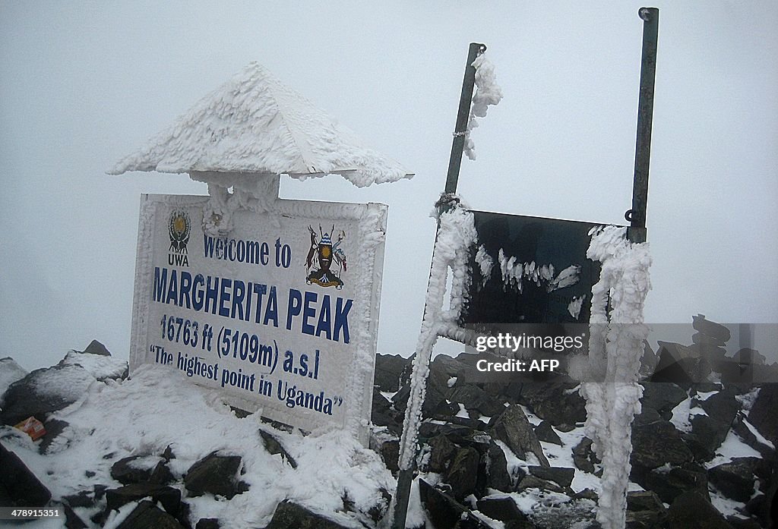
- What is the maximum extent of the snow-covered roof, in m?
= 1.15
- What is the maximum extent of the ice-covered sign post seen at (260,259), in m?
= 1.44
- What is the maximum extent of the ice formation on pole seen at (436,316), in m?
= 0.99
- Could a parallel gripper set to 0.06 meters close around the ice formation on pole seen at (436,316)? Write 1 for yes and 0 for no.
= 0
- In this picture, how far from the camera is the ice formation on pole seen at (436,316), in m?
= 3.53
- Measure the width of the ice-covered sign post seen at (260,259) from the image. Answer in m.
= 1.03
